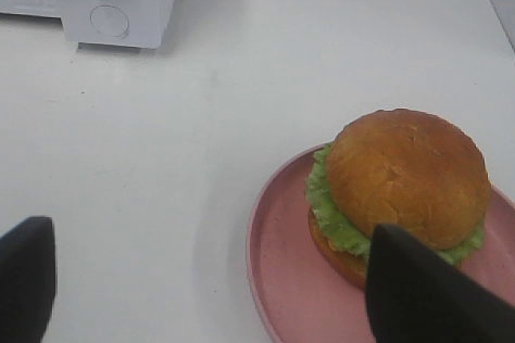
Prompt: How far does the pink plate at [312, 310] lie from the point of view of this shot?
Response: 0.353 meters

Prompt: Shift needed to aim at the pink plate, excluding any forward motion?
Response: 0.064 meters to the right, then 0.171 meters down

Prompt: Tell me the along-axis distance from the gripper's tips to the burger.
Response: 0.178 meters

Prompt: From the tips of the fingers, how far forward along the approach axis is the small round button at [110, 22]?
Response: 0.393 meters

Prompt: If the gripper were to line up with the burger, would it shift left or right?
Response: right

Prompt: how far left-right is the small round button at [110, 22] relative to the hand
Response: 0.090 meters to the left

